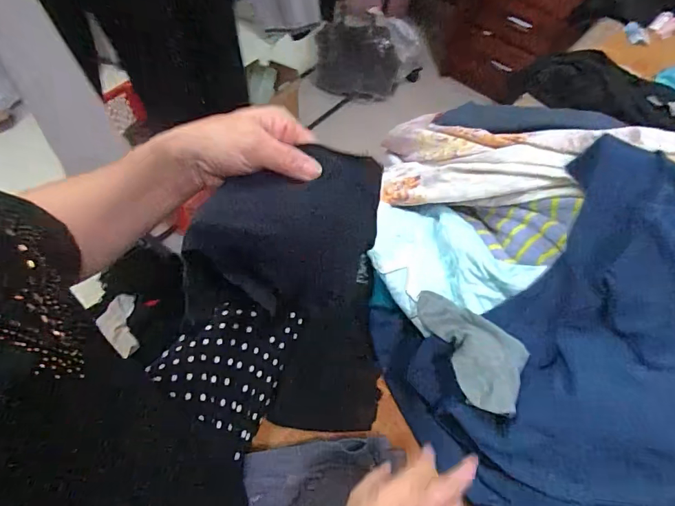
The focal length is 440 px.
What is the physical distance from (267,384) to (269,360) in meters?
0.03

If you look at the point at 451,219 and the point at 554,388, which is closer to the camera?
the point at 554,388

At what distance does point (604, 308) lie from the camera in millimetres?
513

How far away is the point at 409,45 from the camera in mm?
1484

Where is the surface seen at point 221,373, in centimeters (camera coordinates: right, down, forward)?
(-15.1, 15.8, 57.4)

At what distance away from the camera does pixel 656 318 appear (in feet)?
1.60

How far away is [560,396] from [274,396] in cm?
37.0

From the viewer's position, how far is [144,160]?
0.37m

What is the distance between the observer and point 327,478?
1.826 feet

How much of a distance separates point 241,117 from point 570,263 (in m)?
0.42

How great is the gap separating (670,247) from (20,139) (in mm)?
917

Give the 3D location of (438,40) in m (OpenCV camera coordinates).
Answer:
(0.387, -0.815, 1.684)

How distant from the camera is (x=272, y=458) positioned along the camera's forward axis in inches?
22.13

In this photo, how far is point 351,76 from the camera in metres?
1.56

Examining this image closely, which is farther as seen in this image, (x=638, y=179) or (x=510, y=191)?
(x=510, y=191)

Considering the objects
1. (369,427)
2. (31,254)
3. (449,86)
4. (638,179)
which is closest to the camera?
(31,254)

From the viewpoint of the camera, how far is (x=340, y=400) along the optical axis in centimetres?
63.7

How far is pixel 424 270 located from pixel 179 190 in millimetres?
383

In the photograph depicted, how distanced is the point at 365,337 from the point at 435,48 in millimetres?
1427

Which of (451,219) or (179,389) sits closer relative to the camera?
(179,389)

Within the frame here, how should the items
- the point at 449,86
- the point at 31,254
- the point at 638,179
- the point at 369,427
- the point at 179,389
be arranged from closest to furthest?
the point at 31,254 < the point at 638,179 < the point at 179,389 < the point at 369,427 < the point at 449,86

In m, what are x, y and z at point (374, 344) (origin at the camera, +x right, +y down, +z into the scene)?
(0.056, 0.139, 0.670)

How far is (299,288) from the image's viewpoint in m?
0.66
